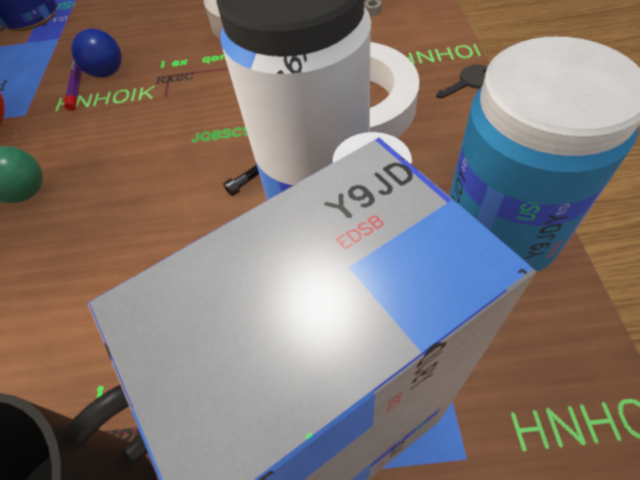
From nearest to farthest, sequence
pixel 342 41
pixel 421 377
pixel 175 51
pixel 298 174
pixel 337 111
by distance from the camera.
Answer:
pixel 421 377 → pixel 342 41 → pixel 337 111 → pixel 298 174 → pixel 175 51

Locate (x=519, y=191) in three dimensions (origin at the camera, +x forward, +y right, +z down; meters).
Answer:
(0.208, 0.095, -0.023)

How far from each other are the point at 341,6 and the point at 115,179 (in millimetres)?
246

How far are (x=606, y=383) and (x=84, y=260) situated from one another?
1.092 feet

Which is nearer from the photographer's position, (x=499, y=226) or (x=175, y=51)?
(x=499, y=226)

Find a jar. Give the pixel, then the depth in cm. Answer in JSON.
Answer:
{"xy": [546, 141], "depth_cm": 18.4}

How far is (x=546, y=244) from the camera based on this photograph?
0.238 meters

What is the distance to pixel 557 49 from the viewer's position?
0.206m

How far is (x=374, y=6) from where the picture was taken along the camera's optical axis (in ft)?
1.457

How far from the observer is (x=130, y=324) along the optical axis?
0.099 meters

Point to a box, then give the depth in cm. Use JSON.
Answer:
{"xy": [311, 327], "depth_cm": 9.5}

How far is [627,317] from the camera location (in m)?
0.982

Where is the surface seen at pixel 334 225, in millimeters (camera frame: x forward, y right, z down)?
(110, 4, -4)

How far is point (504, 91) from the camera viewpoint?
0.193 metres

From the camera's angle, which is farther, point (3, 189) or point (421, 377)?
point (3, 189)

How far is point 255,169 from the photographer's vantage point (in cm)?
33.1

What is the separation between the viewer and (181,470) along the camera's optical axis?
0.082 m

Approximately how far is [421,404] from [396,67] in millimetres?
296

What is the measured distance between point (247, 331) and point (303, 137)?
147 mm
